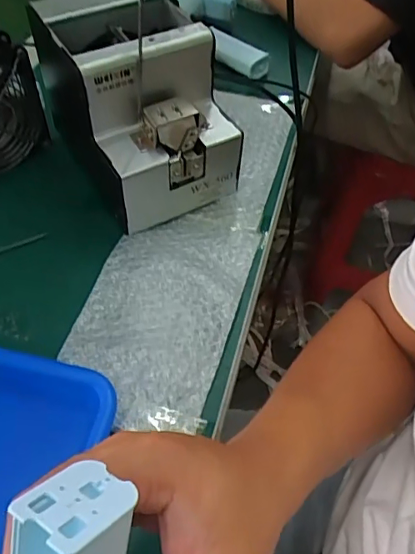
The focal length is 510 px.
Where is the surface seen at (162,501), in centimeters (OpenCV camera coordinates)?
(-1.7, 8.5, 19.5)

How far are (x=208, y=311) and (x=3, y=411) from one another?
175mm

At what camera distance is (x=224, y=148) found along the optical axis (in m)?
0.459

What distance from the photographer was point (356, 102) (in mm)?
869

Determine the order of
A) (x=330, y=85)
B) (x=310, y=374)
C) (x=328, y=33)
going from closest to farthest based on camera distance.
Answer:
(x=310, y=374) < (x=328, y=33) < (x=330, y=85)

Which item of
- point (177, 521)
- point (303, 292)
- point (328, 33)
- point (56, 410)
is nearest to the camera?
point (177, 521)

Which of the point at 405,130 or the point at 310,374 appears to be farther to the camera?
the point at 405,130

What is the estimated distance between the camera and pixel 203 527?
19.7cm

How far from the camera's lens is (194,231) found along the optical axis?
1.600 ft

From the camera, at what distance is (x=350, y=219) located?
128.5 centimetres

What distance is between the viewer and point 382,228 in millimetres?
1485

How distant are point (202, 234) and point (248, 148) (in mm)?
132

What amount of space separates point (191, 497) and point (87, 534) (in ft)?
0.214

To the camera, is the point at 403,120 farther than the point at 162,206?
Yes

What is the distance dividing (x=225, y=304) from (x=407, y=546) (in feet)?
0.699

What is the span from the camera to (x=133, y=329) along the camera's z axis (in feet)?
1.378

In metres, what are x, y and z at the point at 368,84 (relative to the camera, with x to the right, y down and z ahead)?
(0.291, -0.347, 0.913)

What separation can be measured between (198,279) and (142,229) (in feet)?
0.275

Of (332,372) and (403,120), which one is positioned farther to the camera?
(403,120)

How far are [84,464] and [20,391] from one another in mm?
231

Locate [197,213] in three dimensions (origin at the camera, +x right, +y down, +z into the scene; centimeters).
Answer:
(-1.0, -6.3, 50.2)

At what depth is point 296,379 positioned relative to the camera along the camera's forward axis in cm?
33.0

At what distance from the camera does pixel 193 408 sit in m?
0.385
